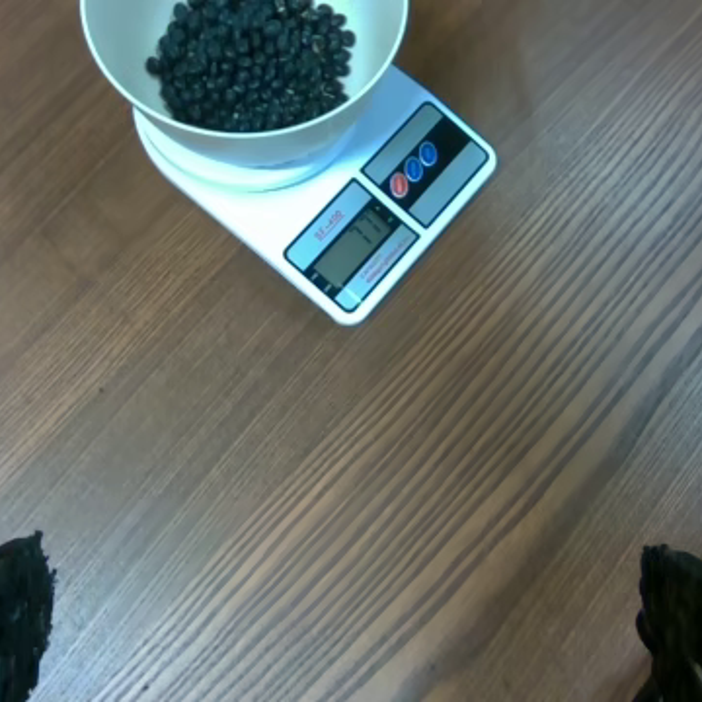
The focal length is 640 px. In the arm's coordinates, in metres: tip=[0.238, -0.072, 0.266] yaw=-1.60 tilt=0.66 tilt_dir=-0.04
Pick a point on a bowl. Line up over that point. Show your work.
Bowl: pixel (264, 153)
Going straight down, the gripper lands at: (348, 509)
Error right in the image ≈ -0.047 m
Error up in the image ≈ 0.182 m
Image right, in the arm's axes = (cos(yaw), sin(yaw)) = (cos(-1.60), sin(-1.60)) = (-0.029, -1.000)
Image up, in the arm's axes = (-sin(yaw), cos(yaw)) = (1.000, -0.029)
Move = error right · image right + error up · image up = -0.047 · (-0.029, -1.000) + 0.182 · (1.000, -0.029) = (0.183, 0.042) m
New position = tip + move = (0.238, -0.072) + (0.183, 0.042) = (0.421, -0.030) m
Distance to move = √(0.183² + 0.042²) = 0.188 m
Lined up before moving (within 0.02 m)? 0.188 ≥ 0.02, so no
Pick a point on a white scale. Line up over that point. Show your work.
White scale: pixel (342, 215)
Going straight down, the gripper lands at: (348, 509)
Error right in the image ≈ -0.007 m
Error up in the image ≈ 0.173 m
Image right, in the arm's axes = (cos(yaw), sin(yaw)) = (cos(-1.60), sin(-1.60)) = (-0.029, -1.000)
Image up, in the arm's axes = (-sin(yaw), cos(yaw)) = (1.000, -0.029)
Move = error right · image right + error up · image up = -0.007 · (-0.029, -1.000) + 0.173 · (1.000, -0.029) = (0.173, 0.002) m
New position = tip + move = (0.238, -0.072) + (0.173, 0.002) = (0.411, -0.070) m
Distance to move = √(0.173² + 0.002²) = 0.173 m
Lined up before moving (within 0.02 m)? 0.173 ≥ 0.02, so no
